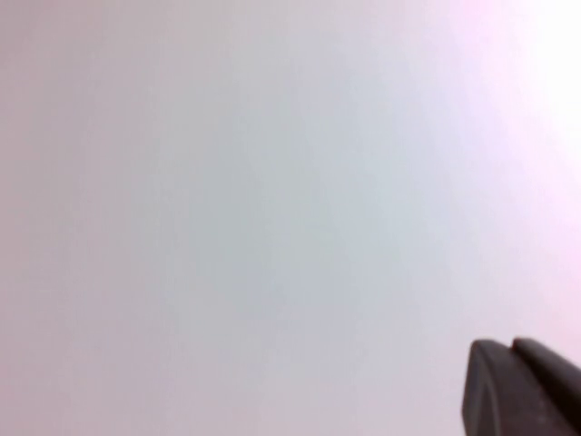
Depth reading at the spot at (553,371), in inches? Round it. 4
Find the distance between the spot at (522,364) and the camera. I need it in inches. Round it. 4
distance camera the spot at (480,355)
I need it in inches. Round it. 4
